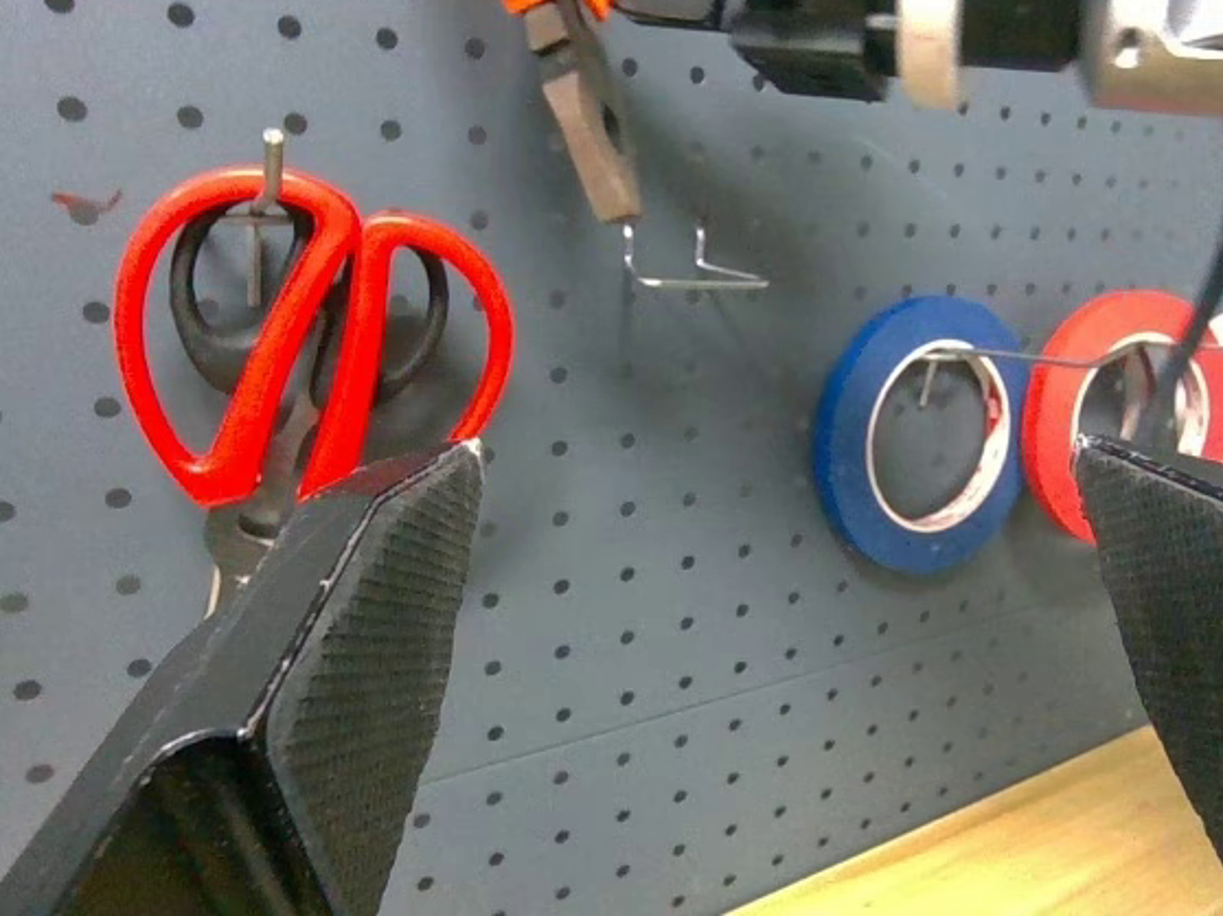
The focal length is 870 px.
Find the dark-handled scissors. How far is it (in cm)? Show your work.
Location: (255, 369)
Endpoints: (141, 424), (453, 232)
Size in pixels = √((453 − 141)² + (424 − 232)²) = 366 px
True size ≈ 8.5 cm
Depth = focal length × true size / size in pixels = 870 × 8.5 / 366 = 20.2 cm
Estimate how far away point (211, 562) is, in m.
0.232
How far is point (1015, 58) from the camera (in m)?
0.176
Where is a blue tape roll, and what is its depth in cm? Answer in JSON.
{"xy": [917, 323], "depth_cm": 33.3}
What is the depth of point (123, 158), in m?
0.208
